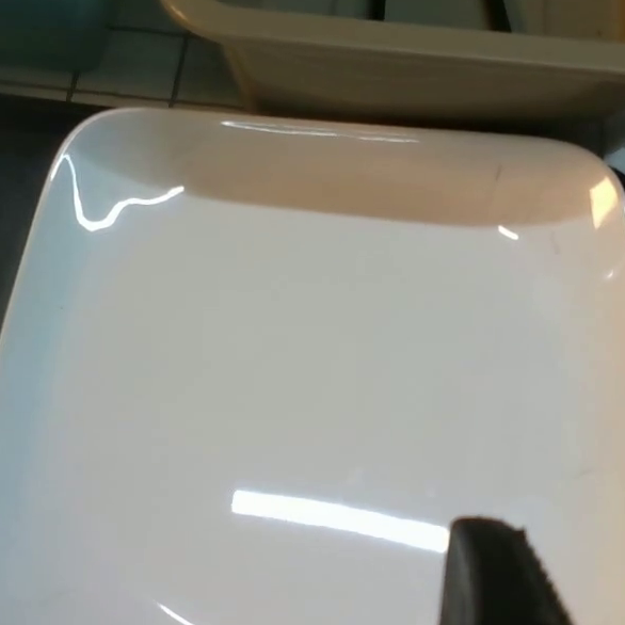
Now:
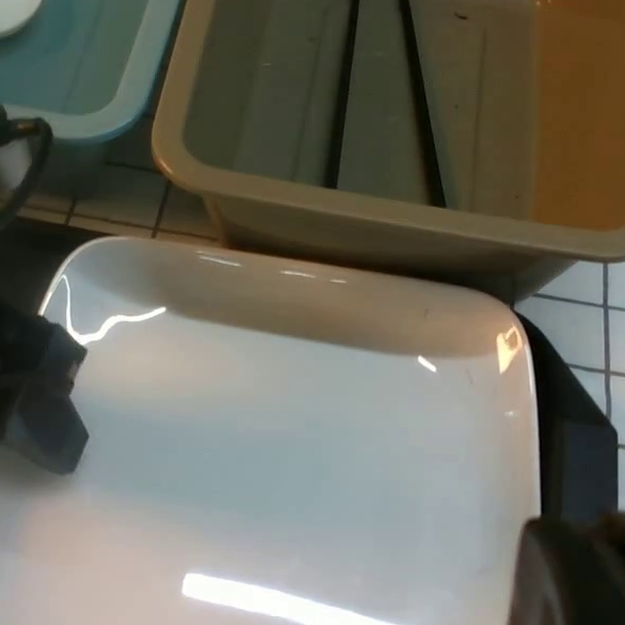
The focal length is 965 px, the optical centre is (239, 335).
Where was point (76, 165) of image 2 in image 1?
[70, 26]
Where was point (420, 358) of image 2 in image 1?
[500, 229]
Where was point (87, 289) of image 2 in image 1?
[92, 171]
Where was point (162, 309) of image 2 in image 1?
[181, 189]
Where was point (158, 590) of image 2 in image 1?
[199, 514]
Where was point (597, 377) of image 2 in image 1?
out of view
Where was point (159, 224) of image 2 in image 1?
[176, 95]
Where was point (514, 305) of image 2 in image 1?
[606, 157]
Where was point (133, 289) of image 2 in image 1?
[147, 169]
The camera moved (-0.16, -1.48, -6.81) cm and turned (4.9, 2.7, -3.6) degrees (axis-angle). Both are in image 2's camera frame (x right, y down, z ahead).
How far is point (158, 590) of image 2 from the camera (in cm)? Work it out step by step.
Same point in image 1: (199, 514)
Lens distortion: small
With the camera's turn undone = (199, 514) rotated by (-4.9, -2.7, 3.6) degrees = (138, 597)
Shift in x = 138 - 158 = -20 px
Pixels from centre = 138 - 239 = -101 px
Depth = (focal length * move right - pixels from centre * move ahead) / shift = (965 * (-0.16) - (-101) * (-6.81)) / (-20) = (-154.4 - 687.81) / (-20) = -842.21 / (-20) = 42.1 cm
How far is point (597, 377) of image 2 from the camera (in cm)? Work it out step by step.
Same point in image 1: out of view, so can't triangulate
Depth by eye: about 48.4 cm
